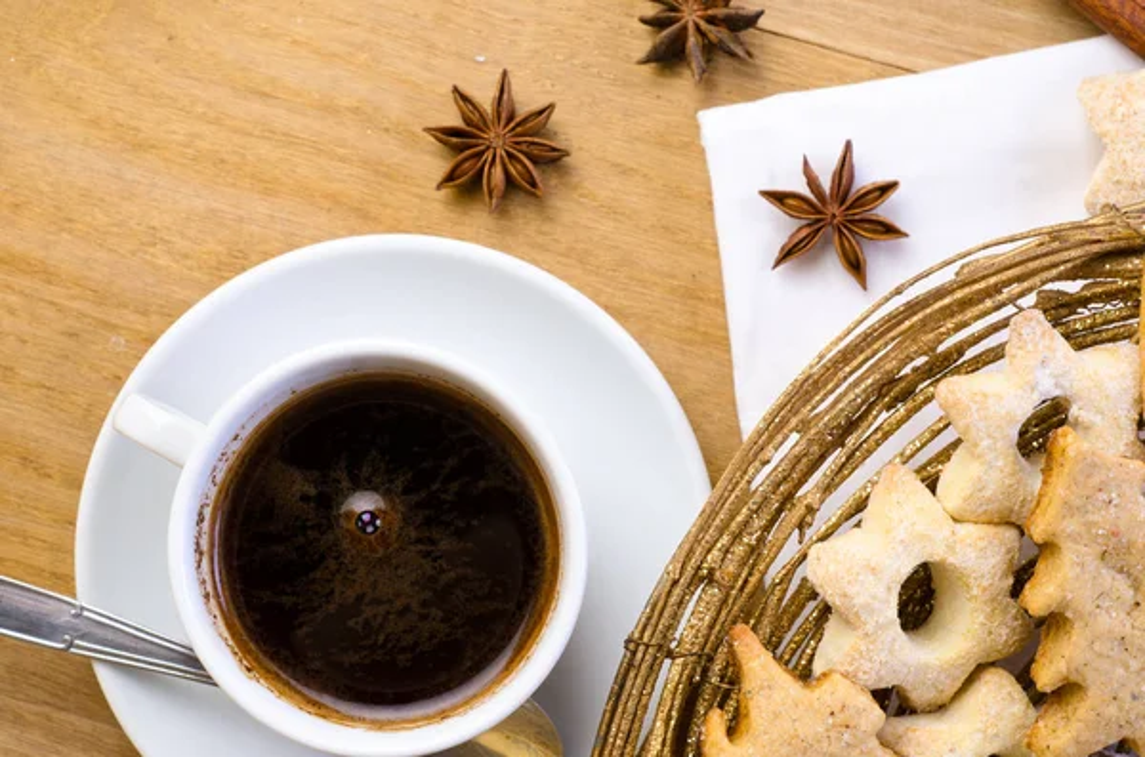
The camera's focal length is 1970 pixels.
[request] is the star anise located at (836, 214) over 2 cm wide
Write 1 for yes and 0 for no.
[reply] 1
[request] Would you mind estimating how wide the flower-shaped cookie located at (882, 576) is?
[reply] 4.0 cm
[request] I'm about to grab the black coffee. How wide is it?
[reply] 6.0 cm
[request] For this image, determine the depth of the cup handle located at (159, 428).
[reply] 33.8 cm
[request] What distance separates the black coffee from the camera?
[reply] 36.0 cm
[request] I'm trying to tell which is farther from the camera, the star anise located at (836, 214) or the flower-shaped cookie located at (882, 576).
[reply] the star anise
